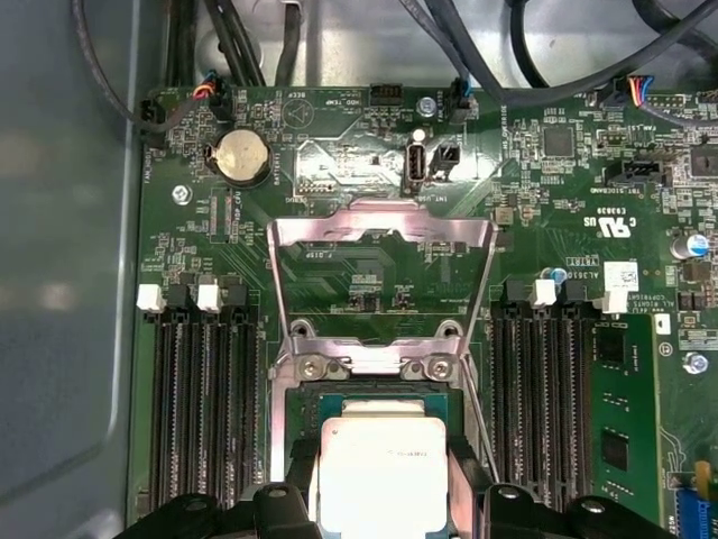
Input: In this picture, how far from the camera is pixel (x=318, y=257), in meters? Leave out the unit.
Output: 0.169
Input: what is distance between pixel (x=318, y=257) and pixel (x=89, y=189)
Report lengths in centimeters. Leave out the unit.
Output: 8.0
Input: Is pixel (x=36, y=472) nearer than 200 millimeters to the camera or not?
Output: yes
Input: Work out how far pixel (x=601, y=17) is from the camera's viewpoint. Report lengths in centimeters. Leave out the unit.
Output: 19.3
